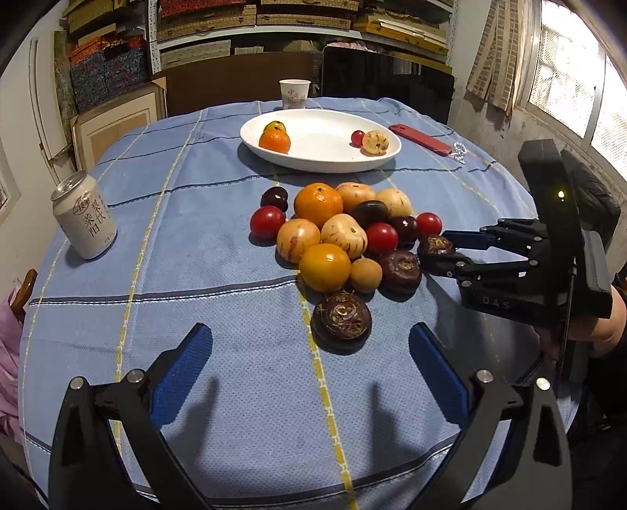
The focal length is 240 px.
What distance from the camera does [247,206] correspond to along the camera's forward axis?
0.848 ft

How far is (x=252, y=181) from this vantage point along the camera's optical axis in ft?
0.954

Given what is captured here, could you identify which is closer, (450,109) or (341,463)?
(341,463)

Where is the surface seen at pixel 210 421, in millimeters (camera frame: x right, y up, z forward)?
(-64, -105, 121)

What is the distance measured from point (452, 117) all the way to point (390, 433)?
2021 mm

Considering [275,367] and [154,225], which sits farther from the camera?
[154,225]

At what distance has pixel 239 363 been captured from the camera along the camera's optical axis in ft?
0.494

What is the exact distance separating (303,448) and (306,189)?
21.1 centimetres

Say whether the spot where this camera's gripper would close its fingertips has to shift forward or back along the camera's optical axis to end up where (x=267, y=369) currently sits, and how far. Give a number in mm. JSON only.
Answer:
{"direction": "forward", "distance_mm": 19}

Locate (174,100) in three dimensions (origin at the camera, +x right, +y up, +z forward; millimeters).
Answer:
(-717, 839, 928)

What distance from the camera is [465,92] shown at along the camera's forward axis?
1.150 metres

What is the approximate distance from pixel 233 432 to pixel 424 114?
1828 mm

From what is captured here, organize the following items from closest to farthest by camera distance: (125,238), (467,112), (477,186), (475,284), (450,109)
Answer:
(475,284) < (125,238) < (477,186) < (467,112) < (450,109)

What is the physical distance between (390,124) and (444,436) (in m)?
0.614

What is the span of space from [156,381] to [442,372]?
0.103 metres

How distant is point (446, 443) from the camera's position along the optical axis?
0.108m

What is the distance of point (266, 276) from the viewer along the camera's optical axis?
0.201m

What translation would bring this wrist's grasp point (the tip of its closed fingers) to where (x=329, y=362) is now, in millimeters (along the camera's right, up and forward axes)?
(14, -36, 24)

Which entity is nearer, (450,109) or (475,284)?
(475,284)

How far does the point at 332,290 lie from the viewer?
0.580 ft

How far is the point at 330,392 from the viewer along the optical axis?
14.1cm

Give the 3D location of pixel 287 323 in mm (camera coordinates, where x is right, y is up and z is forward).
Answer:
(-16, -47, 172)

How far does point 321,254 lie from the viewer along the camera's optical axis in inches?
6.95

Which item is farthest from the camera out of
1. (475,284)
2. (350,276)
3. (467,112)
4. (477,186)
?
(467,112)

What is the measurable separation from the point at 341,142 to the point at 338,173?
0.355 ft

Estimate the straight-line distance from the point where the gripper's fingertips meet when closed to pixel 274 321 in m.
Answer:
0.052

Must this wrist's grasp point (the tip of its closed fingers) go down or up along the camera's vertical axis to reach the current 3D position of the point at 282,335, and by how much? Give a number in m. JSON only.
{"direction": "down", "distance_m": 0.020}
